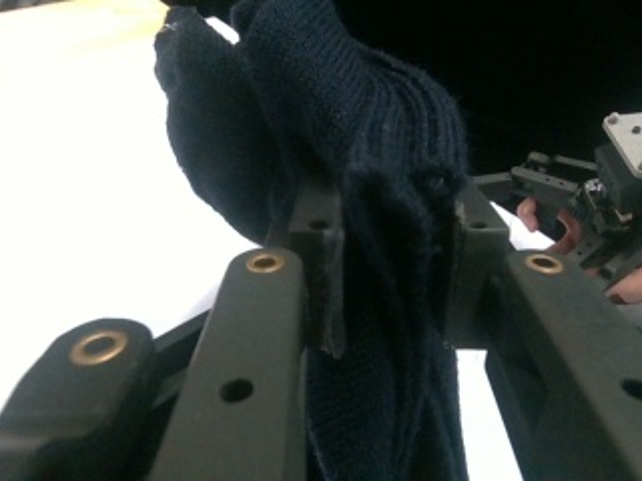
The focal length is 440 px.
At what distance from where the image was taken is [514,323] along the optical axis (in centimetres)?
7.3

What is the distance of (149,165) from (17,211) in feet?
0.290

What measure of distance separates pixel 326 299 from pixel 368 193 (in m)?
0.023

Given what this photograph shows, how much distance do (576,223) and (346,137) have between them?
0.280 meters

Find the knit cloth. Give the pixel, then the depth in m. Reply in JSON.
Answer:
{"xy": [378, 151], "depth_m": 0.090}

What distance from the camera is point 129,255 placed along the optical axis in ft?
0.898

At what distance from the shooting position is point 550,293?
0.069m

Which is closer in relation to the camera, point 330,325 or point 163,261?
point 330,325

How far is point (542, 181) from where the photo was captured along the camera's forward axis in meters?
0.320

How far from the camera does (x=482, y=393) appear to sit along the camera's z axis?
28.4cm

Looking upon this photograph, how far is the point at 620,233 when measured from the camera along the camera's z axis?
0.910 feet

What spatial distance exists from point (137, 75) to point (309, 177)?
34.9 centimetres

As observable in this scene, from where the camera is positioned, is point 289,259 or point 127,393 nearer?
point 127,393

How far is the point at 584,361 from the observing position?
0.055 meters

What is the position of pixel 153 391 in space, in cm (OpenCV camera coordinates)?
(-2.5, 2.3, 6.6)

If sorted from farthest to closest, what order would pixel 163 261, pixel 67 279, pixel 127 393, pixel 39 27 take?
pixel 39 27, pixel 163 261, pixel 67 279, pixel 127 393

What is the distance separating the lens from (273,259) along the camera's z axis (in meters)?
0.080

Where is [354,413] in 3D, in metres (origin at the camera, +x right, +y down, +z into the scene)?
(0.007, 0.038, 0.094)
